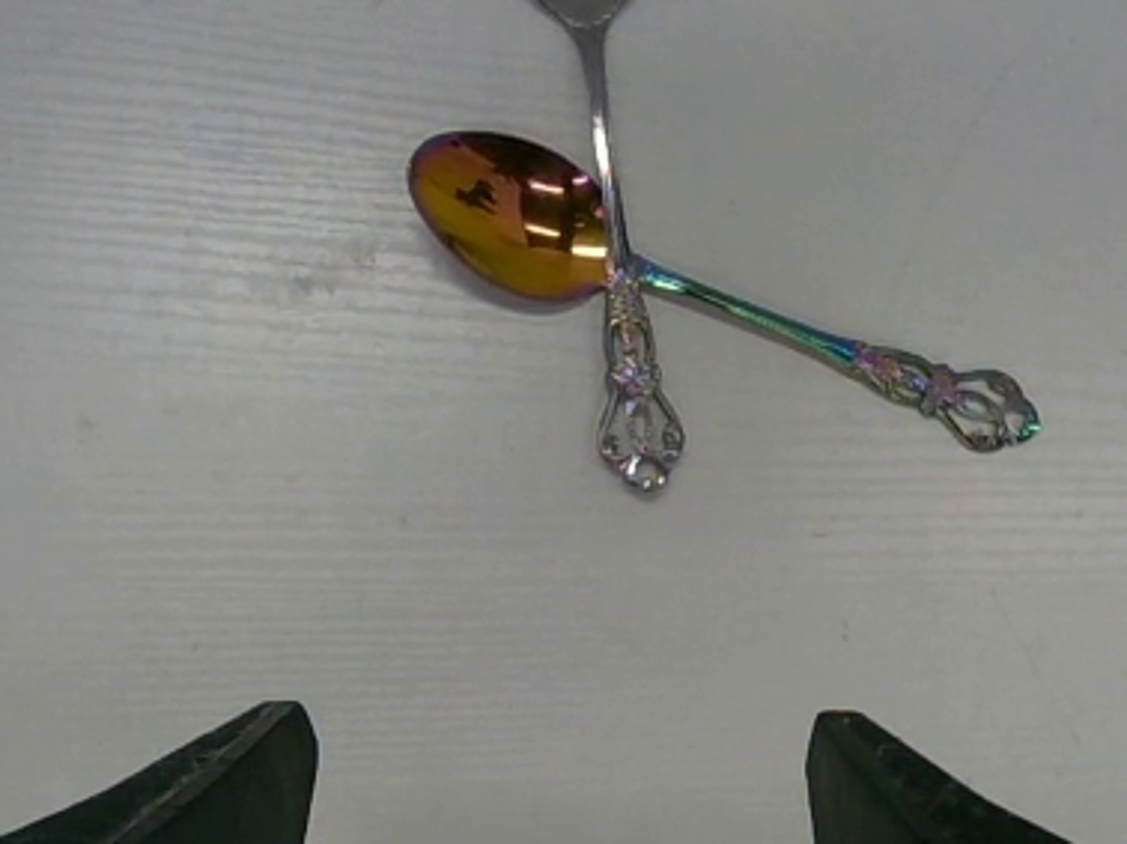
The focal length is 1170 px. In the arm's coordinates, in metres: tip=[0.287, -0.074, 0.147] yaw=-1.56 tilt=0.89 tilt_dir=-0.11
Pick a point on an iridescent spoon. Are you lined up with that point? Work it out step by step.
Iridescent spoon: at (517, 210)
Going straight down, the gripper lands at: (502, 667)
Error right in the image ≈ 0.002 m
Error up in the image ≈ 0.103 m
Image right, in the arm's axes = (cos(yaw), sin(yaw)) = (cos(-1.56), sin(-1.56)) = (0.011, -1.000)
Image up, in the arm's axes = (-sin(yaw), cos(yaw)) = (1.000, 0.011)
Move = error right * image right + error up * image up = 0.002 * (0.011, -1.000) + 0.103 * (1.000, 0.011) = (0.103, -0.001) m
Goal = tip + move = (0.287, -0.074) + (0.103, -0.001) = (0.390, -0.075) m
Distance to move = sqrt(0.103^2 + (-0.001)^2) = 0.103 m
Lined up (within 0.02 m)? 0.103 >= 0.02, so no
